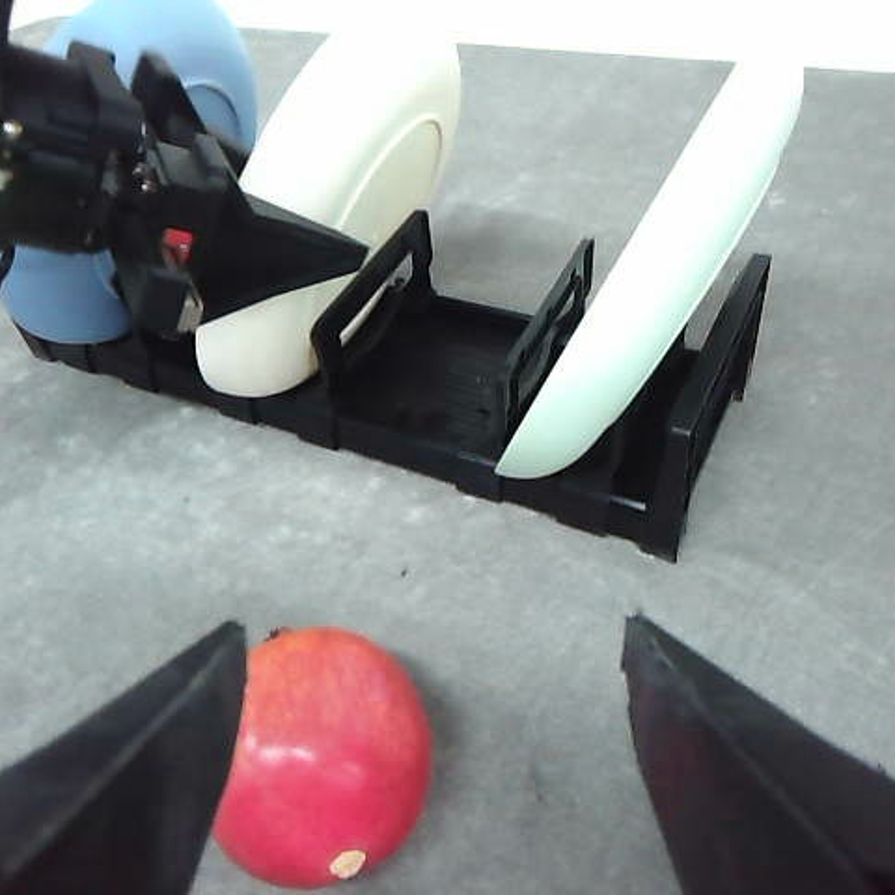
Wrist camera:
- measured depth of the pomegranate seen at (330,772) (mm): 252
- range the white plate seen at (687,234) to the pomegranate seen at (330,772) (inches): 7.5
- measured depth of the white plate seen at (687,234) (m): 0.248
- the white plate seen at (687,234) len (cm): 15.8
